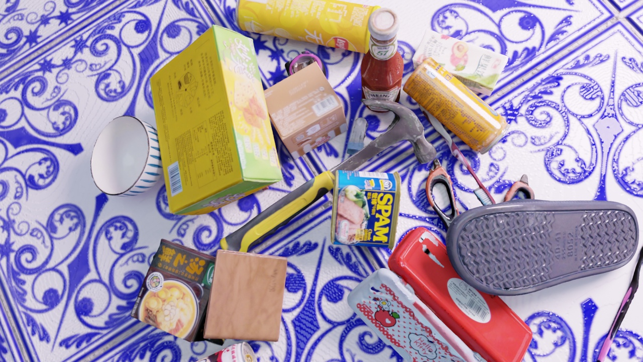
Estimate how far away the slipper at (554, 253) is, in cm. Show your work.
Opposite edges: (446, 247), (637, 247)
Actual size across the line of sight ≈ 23.9 cm
Apparent size = 637 - 446 = 191 px
Focal length ≈ 460 px
Distance = focal length * actual size / apparent size = 460 * 23.9 / 191 = 57.6 cm
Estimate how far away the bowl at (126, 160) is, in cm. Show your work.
Opposite edges: (126, 115), (126, 195)
Actual size across the line of sight ≈ 11.8 cm
Apparent size = 195 - 115 = 80 px
Distance = focal length * actual size / apparent size = 460 * 11.8 / 80 = 67.8 cm
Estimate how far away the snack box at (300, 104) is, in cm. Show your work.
Opposite edges: (285, 77), (323, 143)
Actual size across the line of sight ≈ 10.8 cm
Apparent size = sqrt((323 - 285)^2 + (143 - 77)^2) = 76 px
Distance = focal length * actual size / apparent size = 460 * 10.8 / 76 = 65.4 cm
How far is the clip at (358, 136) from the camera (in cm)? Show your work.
Opposite edges: (361, 117), (350, 155)
Actual size across the line of sight ≈ 5.8 cm
Apparent size = sqrt((361 - 350)^2 + (155 - 117)^2) = 40 px
Distance = focal length * actual size / apparent size = 460 * 5.8 / 40 = 66.7 cm
